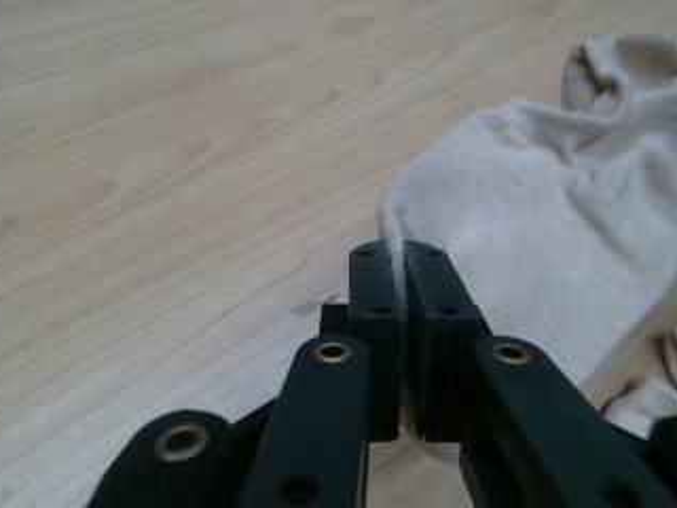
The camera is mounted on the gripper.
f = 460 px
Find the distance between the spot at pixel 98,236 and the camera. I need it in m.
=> Roughly 0.199 metres from the viewpoint.
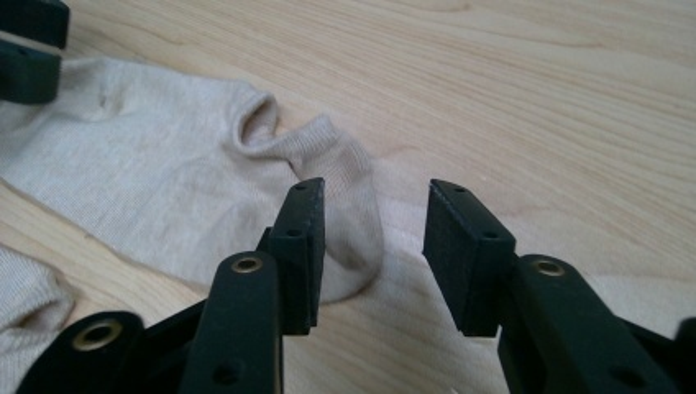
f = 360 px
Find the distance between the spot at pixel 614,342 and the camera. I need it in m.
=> Roughly 0.052 metres from the viewpoint.
